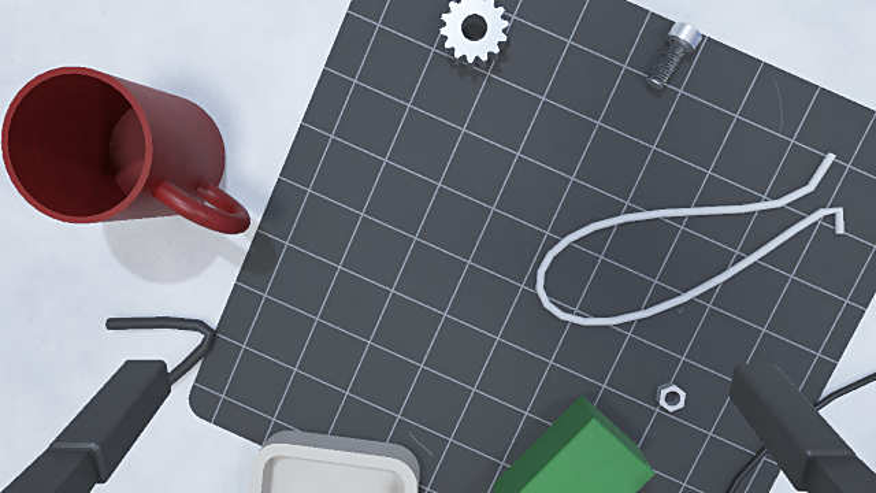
aim check on the bolt @ (674, 52), tolerance 2 in
Answer in JSON.
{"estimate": false}
aim check on the gear @ (470, 17), tolerance 1.1 in
Answer in JSON.
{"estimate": false}
need to line the fingers up with the block @ (578, 458), which way, left or right? Answer in JSON.
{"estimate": "right"}
Hey, is the point at (444, 32) within 14 in of your fingertips right now? Answer in JSON.
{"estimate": true}
In 3D, how far are the fingertips from the mug @ (101, 152), in inches? Answer in JSON.
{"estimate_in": 11.6}
